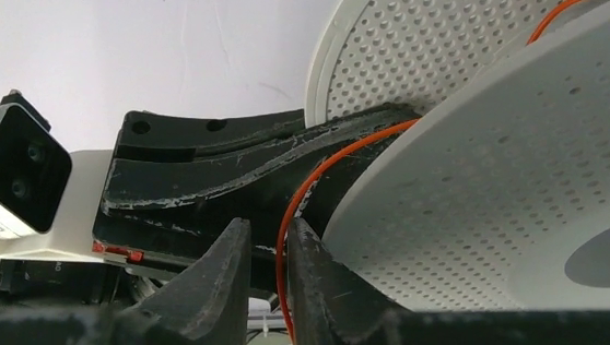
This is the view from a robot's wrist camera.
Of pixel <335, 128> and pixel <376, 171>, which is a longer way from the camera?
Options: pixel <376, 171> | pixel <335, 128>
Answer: pixel <335, 128>
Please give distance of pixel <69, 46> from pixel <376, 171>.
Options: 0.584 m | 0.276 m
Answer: 0.584 m
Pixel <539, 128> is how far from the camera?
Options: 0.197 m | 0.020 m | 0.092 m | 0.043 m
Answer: 0.092 m
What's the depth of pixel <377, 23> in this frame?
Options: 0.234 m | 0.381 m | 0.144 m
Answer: 0.144 m
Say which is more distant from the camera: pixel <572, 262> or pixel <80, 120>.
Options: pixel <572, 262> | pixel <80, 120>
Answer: pixel <80, 120>
